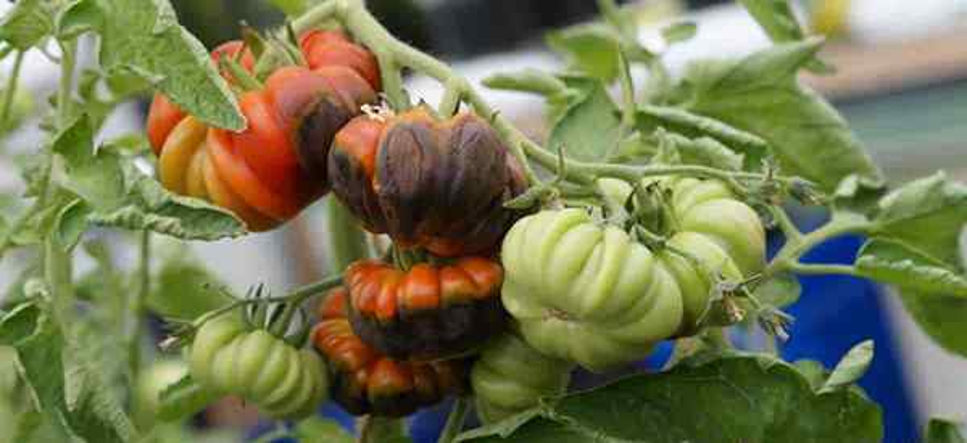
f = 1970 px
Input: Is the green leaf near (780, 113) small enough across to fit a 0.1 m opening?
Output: yes
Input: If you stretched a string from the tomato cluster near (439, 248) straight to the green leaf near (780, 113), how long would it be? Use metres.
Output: ~0.250 m
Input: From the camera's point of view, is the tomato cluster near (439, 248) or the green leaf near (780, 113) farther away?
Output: the green leaf
